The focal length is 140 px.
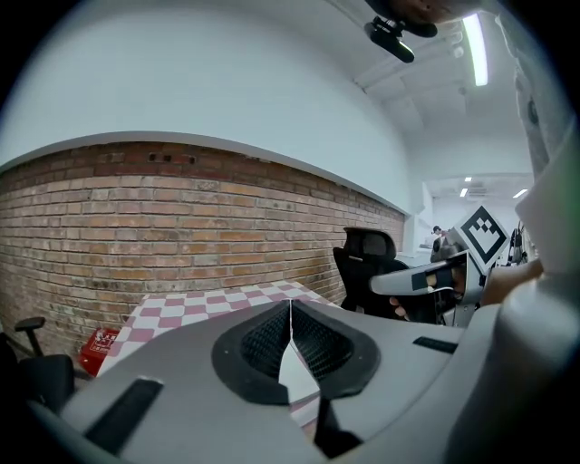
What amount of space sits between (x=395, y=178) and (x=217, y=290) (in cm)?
220.0

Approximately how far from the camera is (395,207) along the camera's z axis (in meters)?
1.602

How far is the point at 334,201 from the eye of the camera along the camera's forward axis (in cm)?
101.1

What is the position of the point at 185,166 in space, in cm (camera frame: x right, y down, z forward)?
(-47.3, -30.5, 50.0)

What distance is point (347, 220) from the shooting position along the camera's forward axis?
43.69 inches

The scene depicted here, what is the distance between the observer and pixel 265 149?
0.567 m

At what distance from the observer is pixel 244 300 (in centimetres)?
54.8

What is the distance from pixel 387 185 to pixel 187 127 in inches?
69.44

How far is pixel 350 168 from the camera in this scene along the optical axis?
904mm

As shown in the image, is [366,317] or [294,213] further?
[294,213]

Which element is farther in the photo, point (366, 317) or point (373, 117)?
point (373, 117)

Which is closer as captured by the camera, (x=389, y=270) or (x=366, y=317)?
(x=366, y=317)

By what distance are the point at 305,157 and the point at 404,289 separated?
28.97 inches

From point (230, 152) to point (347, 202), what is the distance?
0.943m

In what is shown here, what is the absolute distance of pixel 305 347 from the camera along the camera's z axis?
0.256ft

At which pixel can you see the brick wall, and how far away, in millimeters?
[181,227], 517 millimeters

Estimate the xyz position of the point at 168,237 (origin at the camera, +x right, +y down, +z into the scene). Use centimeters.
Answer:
(-53.1, 2.1, 48.7)

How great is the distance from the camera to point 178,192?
1.641ft
